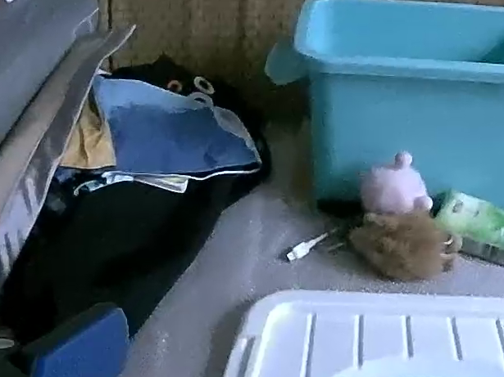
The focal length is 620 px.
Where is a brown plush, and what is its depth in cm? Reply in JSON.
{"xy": [408, 247], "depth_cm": 46.1}
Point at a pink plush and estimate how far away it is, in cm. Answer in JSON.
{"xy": [390, 187], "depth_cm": 48.5}
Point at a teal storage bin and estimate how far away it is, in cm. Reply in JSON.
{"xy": [467, 88], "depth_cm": 48.1}
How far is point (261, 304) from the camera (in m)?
0.417
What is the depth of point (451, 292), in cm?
46.2
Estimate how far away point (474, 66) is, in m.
0.467
